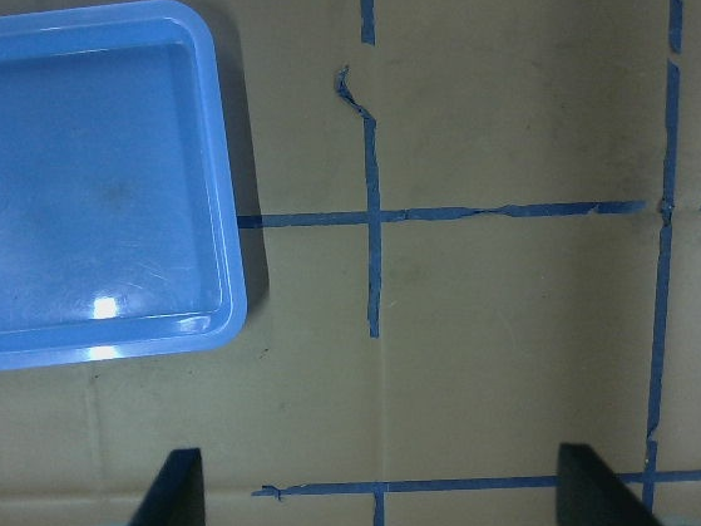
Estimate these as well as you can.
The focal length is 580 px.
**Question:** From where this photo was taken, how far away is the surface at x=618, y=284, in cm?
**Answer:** 48.6 cm

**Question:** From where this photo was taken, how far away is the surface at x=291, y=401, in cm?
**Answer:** 50.2 cm

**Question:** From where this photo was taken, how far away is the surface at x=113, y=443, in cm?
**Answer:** 50.8 cm

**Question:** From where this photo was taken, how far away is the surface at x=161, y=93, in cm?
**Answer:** 45.0 cm

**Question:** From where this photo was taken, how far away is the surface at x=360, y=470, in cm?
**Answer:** 51.5 cm

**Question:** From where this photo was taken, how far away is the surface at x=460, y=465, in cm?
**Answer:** 51.6 cm

